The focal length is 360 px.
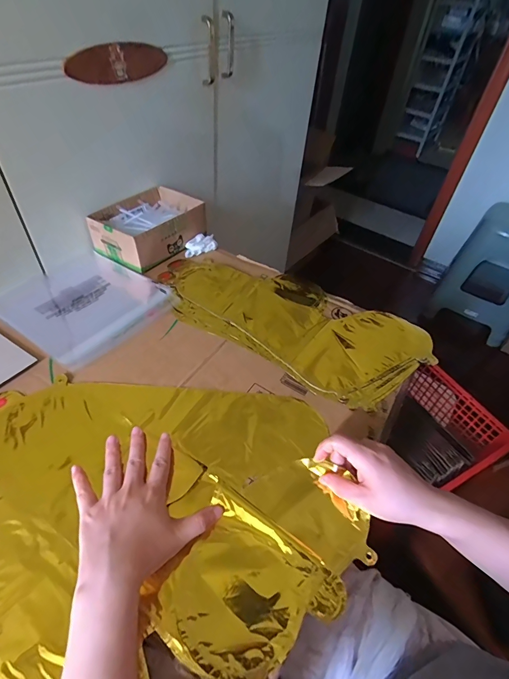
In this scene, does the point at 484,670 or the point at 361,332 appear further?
the point at 361,332

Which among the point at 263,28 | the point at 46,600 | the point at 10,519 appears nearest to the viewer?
the point at 46,600

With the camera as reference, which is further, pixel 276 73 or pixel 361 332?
pixel 276 73

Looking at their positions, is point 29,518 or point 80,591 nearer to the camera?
point 80,591

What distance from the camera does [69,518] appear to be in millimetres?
351

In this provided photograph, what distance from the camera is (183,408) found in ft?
1.448

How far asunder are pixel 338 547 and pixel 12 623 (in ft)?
0.955

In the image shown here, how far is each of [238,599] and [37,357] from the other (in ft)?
1.289

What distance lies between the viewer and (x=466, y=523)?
1.065 feet

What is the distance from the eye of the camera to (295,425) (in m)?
0.438

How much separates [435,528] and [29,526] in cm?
38.5

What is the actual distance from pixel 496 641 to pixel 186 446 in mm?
613

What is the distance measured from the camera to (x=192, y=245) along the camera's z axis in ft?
2.267

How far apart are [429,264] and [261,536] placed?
7.573ft

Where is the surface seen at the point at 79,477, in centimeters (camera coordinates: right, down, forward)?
(-18.0, 14.2, 36.7)

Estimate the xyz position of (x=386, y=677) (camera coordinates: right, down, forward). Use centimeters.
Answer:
(15.2, 38.9, 40.9)

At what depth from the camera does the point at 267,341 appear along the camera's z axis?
537 mm

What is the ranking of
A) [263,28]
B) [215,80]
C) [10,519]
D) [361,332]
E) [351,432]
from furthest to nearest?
[263,28] → [215,80] → [361,332] → [351,432] → [10,519]

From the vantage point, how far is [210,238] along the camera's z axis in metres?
0.695

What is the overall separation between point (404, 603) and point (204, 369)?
1.404 feet

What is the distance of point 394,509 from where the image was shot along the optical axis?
0.339m

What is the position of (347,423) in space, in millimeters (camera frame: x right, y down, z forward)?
(119, 107, 455)

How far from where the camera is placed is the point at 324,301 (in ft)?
2.049
